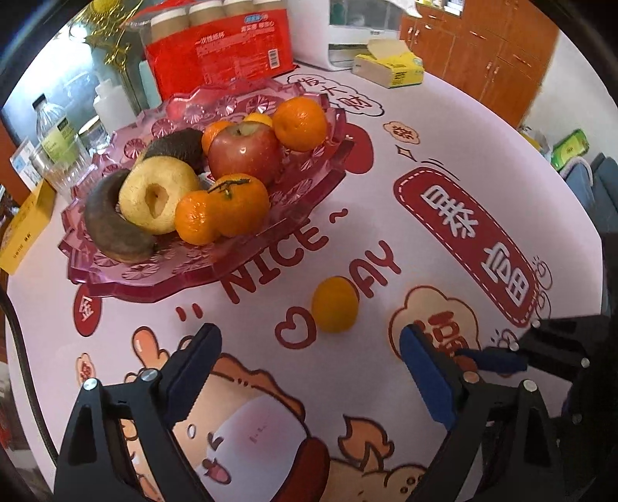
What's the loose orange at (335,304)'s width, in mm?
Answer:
31 mm
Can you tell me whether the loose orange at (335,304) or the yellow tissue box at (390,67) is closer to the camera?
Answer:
The loose orange
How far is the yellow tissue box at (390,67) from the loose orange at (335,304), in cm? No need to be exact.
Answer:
44 cm
